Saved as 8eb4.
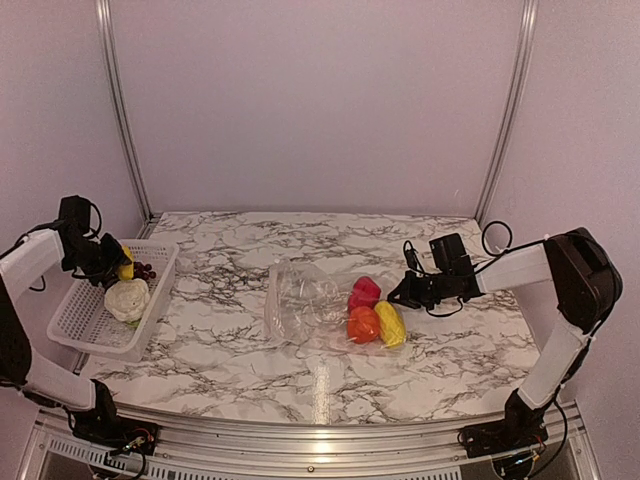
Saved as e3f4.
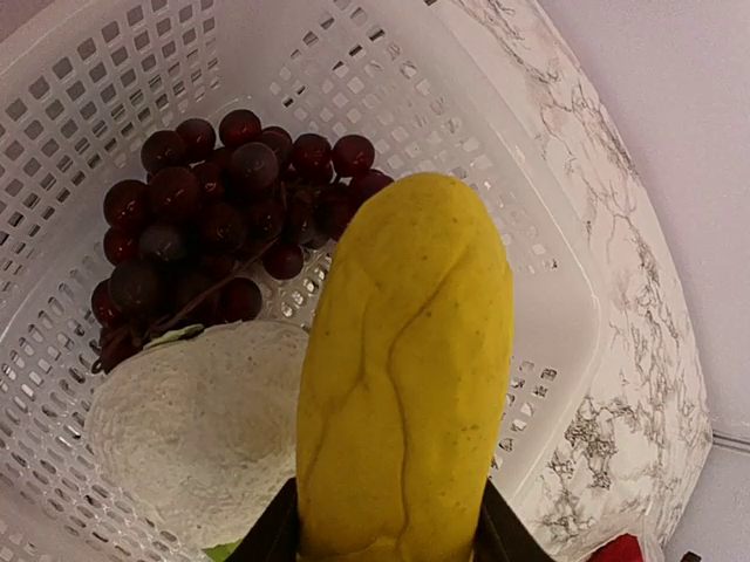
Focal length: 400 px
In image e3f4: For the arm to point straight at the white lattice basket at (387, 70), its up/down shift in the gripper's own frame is 0.108 meters up.
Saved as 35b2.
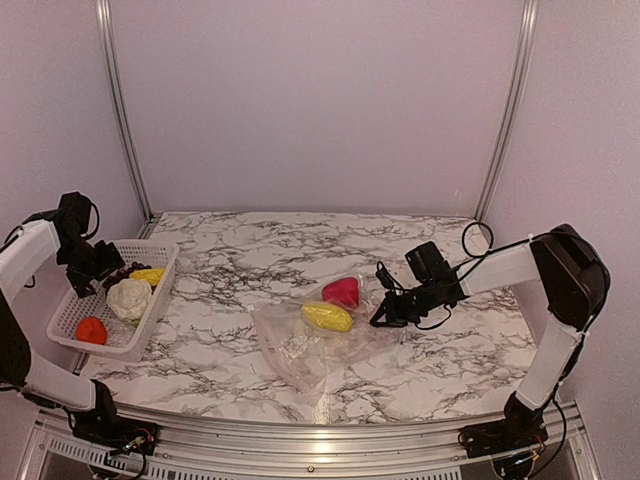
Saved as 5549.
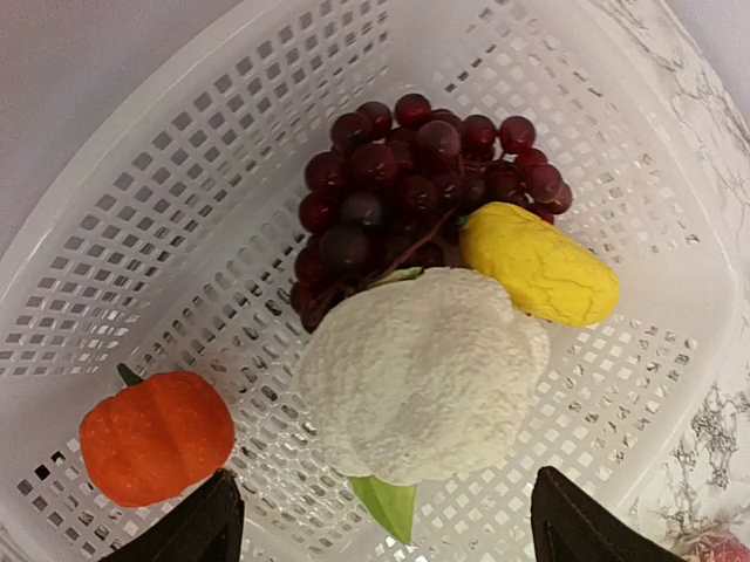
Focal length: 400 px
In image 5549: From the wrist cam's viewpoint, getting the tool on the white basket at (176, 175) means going up.
